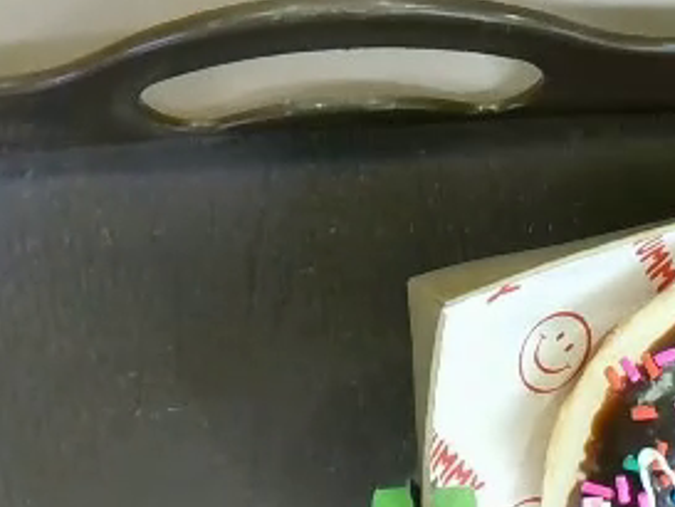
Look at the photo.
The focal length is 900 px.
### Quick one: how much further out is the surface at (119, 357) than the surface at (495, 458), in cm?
6.1 centimetres

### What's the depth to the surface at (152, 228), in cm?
21.2 centimetres

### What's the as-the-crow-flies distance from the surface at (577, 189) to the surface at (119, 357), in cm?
12.1 centimetres

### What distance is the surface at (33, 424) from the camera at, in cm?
23.0 centimetres

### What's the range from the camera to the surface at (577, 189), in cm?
20.8 centimetres

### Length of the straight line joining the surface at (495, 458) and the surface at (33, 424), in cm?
13.1 centimetres

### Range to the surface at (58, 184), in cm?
20.8 centimetres

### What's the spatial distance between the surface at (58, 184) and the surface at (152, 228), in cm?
2.5 centimetres

